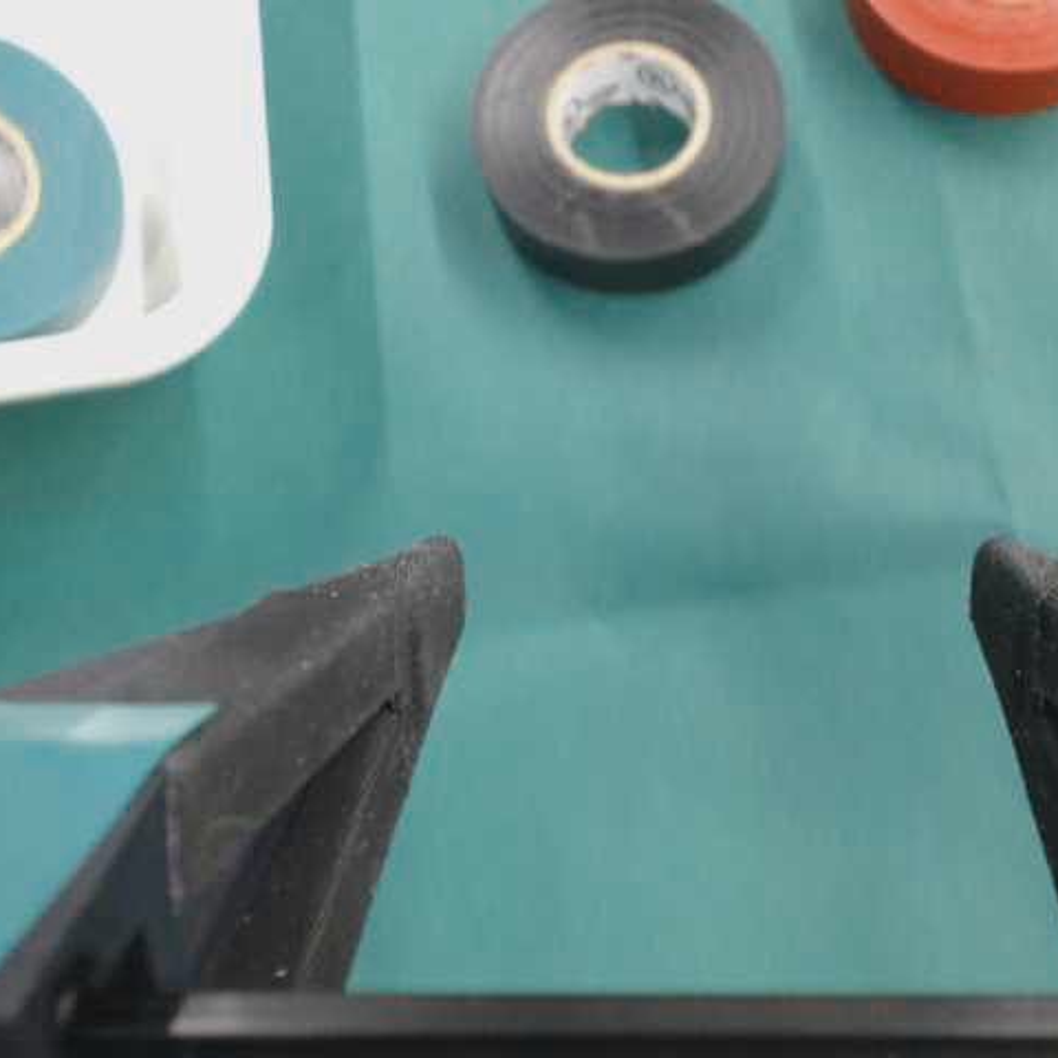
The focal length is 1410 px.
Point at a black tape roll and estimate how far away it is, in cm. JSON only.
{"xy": [653, 230], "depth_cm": 30.5}
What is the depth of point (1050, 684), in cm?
13.6
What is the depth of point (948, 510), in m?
0.305
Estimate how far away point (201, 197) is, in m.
0.330
